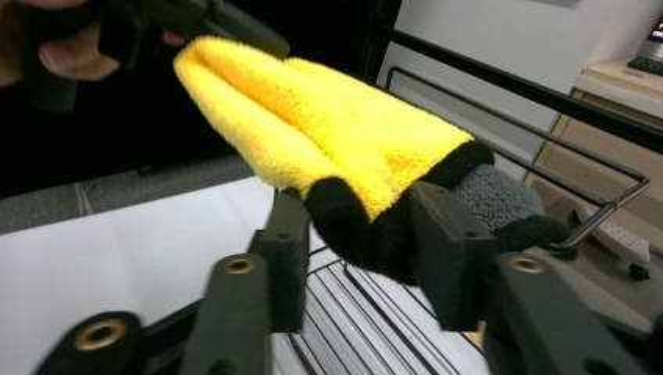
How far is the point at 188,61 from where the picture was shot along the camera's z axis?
6.00 inches

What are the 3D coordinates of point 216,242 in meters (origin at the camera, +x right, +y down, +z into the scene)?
(-0.151, 0.074, 0.449)

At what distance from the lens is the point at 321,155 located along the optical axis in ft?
0.357

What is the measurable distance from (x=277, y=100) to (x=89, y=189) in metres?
1.546

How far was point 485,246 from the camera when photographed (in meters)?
0.071

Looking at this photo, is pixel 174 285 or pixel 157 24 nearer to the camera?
pixel 157 24

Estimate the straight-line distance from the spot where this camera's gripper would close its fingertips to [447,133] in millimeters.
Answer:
46

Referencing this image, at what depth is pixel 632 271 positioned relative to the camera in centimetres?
136.8

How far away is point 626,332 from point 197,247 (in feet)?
1.450

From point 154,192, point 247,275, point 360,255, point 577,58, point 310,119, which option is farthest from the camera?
point 154,192

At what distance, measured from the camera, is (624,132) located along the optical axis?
771 millimetres

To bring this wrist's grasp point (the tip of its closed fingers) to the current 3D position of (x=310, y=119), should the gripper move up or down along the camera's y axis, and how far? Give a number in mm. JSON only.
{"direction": "up", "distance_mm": 31}

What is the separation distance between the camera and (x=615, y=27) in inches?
40.35

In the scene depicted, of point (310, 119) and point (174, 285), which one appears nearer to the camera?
point (310, 119)

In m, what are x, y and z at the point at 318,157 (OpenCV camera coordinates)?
(-0.004, -0.009, 0.107)

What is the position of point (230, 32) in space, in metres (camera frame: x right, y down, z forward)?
(-0.050, -0.077, 0.168)

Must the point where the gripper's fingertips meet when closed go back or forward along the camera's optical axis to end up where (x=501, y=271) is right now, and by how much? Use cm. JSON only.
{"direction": "back", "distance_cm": 4.6}

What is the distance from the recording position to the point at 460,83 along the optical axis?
4.601 feet

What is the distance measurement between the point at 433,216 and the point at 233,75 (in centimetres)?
10.7

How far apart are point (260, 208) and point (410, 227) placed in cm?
44.0

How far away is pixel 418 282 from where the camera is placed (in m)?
0.093

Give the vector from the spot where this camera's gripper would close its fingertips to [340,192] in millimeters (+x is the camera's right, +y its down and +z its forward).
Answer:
(-6, -5, -16)

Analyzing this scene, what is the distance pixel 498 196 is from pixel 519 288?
0.043 metres

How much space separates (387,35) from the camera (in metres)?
1.336

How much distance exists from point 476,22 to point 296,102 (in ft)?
4.611

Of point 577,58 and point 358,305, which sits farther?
point 577,58

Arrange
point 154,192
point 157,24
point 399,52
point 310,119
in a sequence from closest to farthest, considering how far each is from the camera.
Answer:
1. point 310,119
2. point 157,24
3. point 154,192
4. point 399,52
